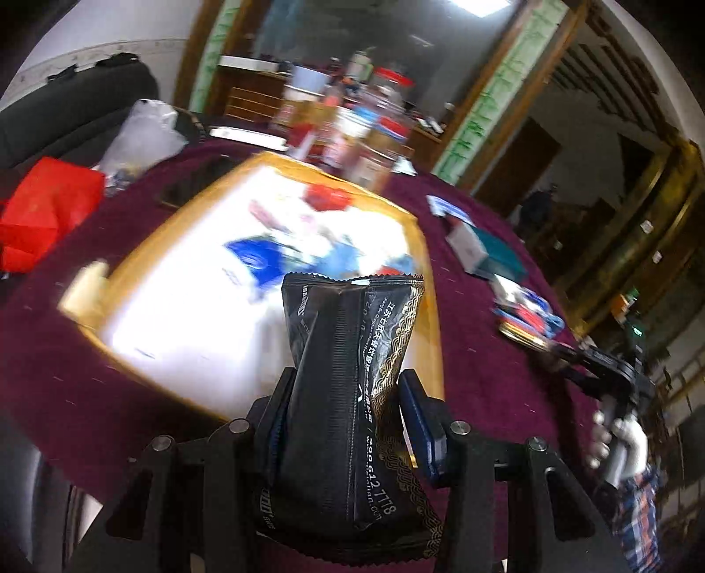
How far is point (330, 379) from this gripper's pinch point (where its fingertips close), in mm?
40

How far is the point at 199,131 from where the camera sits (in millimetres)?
851

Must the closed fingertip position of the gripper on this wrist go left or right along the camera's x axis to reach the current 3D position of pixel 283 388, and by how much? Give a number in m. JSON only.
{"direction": "left", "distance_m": 0.025}

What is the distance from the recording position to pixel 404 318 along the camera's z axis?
11.2 cm

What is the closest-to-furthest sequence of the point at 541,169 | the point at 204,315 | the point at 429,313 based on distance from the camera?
the point at 204,315, the point at 429,313, the point at 541,169

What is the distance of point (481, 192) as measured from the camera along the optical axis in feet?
13.75

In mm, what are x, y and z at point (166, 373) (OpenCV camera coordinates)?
(-115, 44, 139)

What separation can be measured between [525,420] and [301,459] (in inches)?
11.94

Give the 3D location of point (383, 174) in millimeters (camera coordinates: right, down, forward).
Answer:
(58, -214, 408)

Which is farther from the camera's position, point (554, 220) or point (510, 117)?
point (554, 220)

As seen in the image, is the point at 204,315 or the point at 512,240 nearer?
the point at 204,315

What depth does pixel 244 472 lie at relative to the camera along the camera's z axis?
0.06m

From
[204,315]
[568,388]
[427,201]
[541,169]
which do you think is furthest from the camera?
[541,169]

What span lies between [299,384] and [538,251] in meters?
3.78

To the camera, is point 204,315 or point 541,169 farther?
point 541,169

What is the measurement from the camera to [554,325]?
380mm

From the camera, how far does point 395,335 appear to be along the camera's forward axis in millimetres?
107

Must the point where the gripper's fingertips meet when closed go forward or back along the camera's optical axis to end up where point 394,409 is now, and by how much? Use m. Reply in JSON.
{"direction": "back", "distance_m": 0.029}

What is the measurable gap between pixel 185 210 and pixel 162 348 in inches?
4.54

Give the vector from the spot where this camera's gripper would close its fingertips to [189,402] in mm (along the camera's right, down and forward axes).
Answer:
(-96, 25, 6)

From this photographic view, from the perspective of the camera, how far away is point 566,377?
304 millimetres

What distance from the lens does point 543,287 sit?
59.6 centimetres

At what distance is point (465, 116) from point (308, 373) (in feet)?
4.71

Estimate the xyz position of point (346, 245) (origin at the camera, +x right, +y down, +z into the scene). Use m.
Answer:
(-0.002, -0.057, 0.260)

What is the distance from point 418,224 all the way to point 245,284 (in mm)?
344

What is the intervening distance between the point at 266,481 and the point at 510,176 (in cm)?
534.9

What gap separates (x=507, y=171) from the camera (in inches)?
149.96
